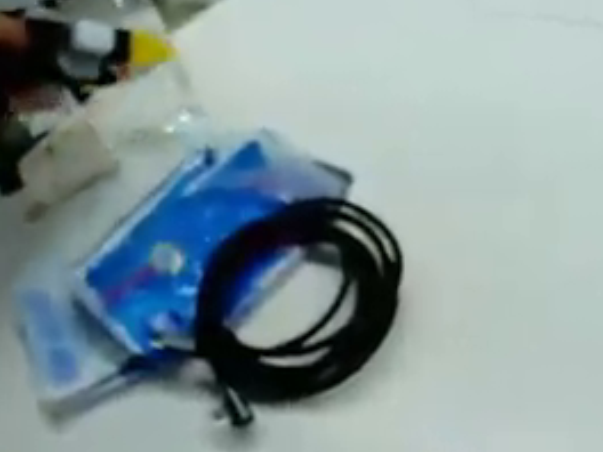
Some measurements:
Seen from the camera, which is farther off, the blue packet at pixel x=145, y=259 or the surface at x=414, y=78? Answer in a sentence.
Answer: The surface at x=414, y=78 is farther.
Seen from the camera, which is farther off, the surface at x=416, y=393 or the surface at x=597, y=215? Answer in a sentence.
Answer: The surface at x=597, y=215 is farther.
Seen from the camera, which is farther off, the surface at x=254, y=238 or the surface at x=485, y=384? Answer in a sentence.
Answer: The surface at x=254, y=238 is farther.
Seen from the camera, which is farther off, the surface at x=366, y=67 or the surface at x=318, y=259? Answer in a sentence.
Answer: The surface at x=366, y=67 is farther.
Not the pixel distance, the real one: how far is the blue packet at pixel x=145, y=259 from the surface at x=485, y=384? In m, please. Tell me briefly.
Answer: roughly 0.182m
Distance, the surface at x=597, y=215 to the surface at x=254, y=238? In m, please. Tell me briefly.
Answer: Estimated: 0.190m.
